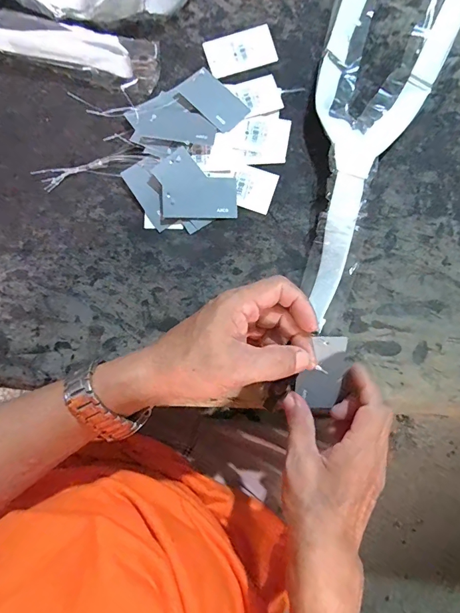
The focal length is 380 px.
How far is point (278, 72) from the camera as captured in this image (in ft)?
1.302

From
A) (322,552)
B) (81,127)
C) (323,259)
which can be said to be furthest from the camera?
(81,127)

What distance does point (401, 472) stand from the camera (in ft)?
3.558

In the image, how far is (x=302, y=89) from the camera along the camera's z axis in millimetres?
392

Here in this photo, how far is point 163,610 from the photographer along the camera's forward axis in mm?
267

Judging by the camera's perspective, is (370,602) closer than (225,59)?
No

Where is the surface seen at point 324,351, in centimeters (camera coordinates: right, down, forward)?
(8.1, 3.9, 32.6)

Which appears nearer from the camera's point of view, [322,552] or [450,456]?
[322,552]

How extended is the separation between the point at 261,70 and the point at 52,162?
240 mm

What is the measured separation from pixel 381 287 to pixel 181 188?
0.704ft

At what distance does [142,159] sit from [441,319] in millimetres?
326

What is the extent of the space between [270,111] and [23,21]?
0.260m

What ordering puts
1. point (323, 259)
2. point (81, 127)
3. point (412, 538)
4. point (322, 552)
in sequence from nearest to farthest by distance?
1. point (322, 552)
2. point (323, 259)
3. point (81, 127)
4. point (412, 538)

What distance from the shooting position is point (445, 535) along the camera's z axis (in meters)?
1.046

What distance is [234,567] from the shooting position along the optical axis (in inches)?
13.89

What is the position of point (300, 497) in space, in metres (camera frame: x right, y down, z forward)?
(0.052, 0.142, 0.280)

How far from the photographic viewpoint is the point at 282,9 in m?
0.418

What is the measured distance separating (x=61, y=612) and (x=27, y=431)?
0.369 ft

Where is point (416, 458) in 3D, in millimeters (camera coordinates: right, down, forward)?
(536, 436, 1081)

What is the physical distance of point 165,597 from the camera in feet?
0.901

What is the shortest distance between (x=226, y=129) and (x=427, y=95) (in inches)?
8.17

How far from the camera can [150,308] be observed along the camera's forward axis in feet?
1.179
